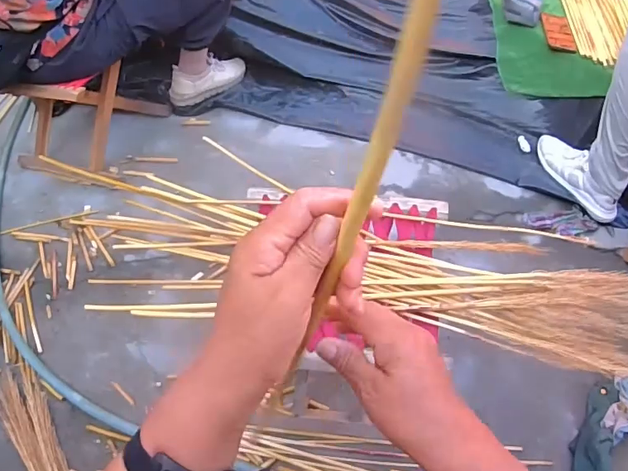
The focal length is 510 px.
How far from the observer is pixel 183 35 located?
1.06 metres

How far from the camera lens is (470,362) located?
918mm

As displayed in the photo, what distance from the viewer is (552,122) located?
1.20m

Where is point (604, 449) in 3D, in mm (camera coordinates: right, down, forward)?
(547, 356, 751)

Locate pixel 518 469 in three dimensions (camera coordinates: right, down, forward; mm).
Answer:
(148, 152, 303)

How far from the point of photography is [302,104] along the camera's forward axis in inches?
50.48

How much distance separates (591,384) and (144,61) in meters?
1.48

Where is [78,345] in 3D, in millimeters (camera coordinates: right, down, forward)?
(-451, 214, 893)

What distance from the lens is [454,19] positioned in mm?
1325

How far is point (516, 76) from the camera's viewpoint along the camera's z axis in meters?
1.21

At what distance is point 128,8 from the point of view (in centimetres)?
90.0

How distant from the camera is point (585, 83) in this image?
1.10 meters

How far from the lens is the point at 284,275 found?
0.27m
